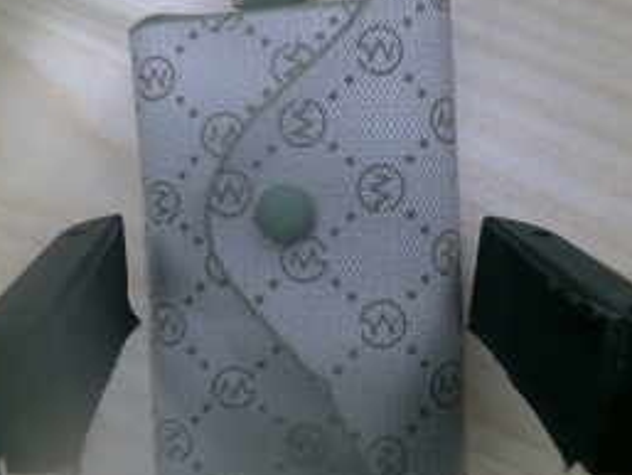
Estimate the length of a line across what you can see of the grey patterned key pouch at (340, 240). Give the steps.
Real size ≈ 5.8 cm
Opposite edges: (148, 252), (455, 234)
Apparent size = √((455 − 148)² + (252 − 234)²) = 308 px
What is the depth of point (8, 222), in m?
0.128
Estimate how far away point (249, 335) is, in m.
0.101
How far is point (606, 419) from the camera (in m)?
0.066
